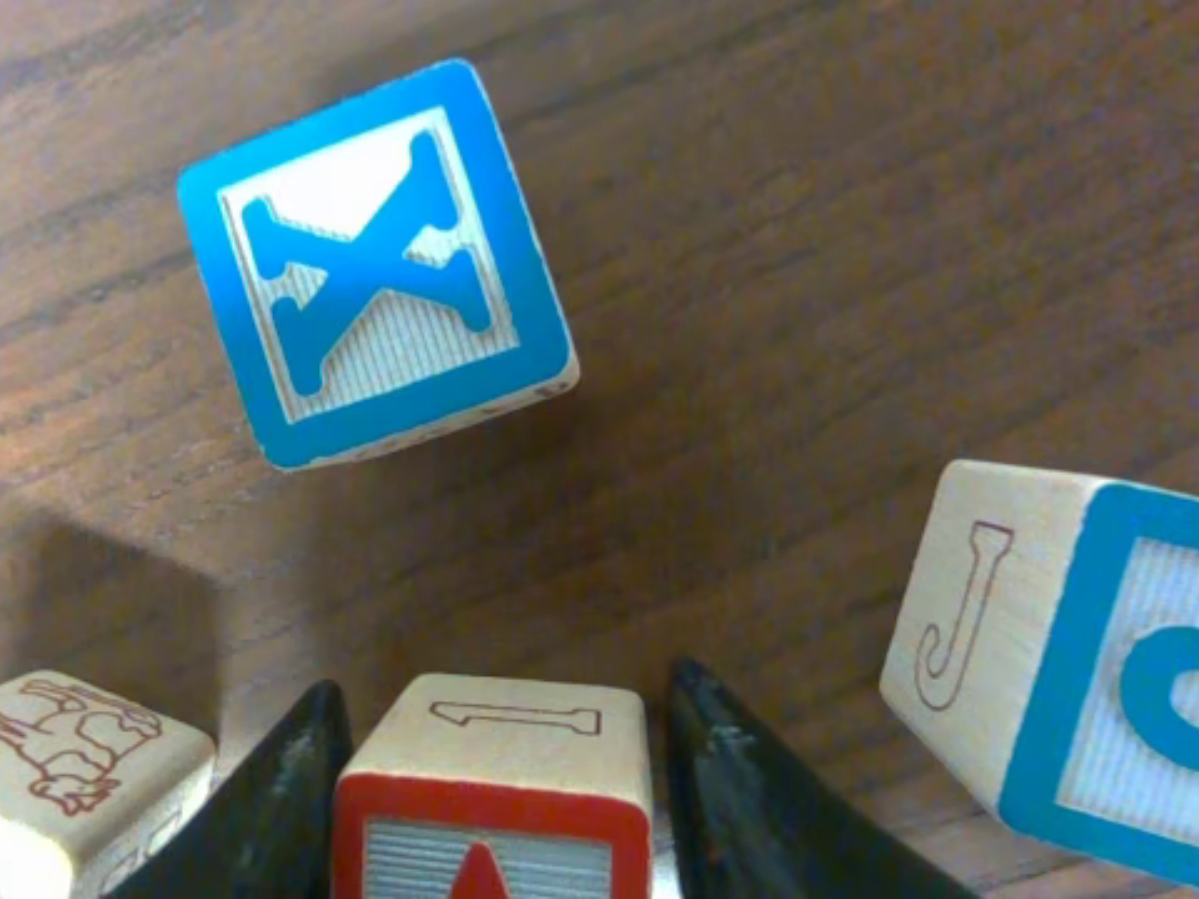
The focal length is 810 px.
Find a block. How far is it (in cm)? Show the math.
Location: (1087, 673)
Opposite edges: (1071, 847), (1155, 490)
Span in pixels = √((1155 − 1071)² + (847 − 490)²) = 367 px
Actual span ≈ 2.9 cm
Depth = focal length × actual span / span in pixels = 810 × 2.9 / 367 = 6.4 cm
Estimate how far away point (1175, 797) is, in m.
0.06
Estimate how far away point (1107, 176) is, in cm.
9.1
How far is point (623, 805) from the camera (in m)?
0.07
